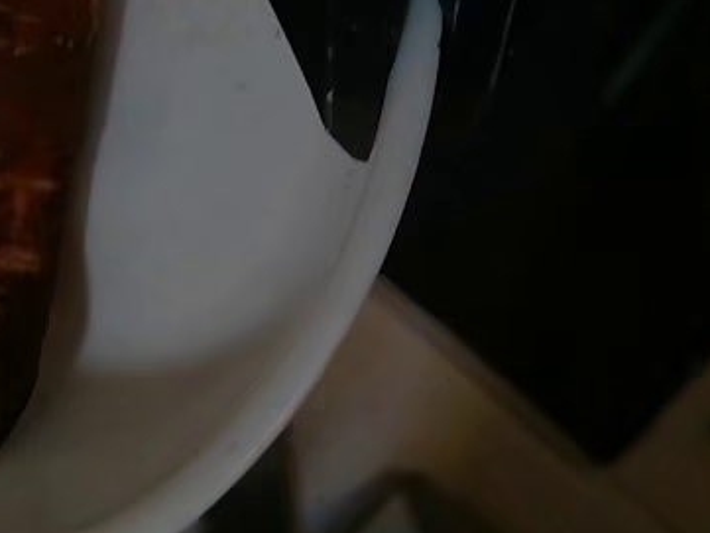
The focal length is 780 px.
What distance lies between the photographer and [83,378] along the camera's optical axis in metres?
0.139

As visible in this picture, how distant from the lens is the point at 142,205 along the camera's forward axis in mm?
138

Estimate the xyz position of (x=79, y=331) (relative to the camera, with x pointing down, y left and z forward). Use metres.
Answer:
(0.012, 0.051, 0.143)

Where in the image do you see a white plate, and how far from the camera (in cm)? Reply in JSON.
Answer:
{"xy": [268, 260], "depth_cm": 12.1}

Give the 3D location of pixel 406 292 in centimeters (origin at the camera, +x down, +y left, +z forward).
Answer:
(2.2, -4.5, 70.0)

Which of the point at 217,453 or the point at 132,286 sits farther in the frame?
the point at 132,286

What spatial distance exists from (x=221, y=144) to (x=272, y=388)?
54 millimetres

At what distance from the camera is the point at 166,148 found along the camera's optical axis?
135mm

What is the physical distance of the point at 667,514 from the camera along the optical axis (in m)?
0.827

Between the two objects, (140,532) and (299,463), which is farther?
(299,463)

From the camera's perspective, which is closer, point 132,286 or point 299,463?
point 132,286

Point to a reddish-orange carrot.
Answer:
[12,124]

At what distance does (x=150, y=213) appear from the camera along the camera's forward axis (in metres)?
0.137

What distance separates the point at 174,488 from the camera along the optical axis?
0.094m

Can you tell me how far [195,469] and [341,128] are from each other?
0.143 ft

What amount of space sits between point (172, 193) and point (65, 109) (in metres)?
0.027

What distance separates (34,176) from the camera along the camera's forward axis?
0.136m

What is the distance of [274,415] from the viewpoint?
0.090m

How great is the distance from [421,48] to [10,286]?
0.091 metres
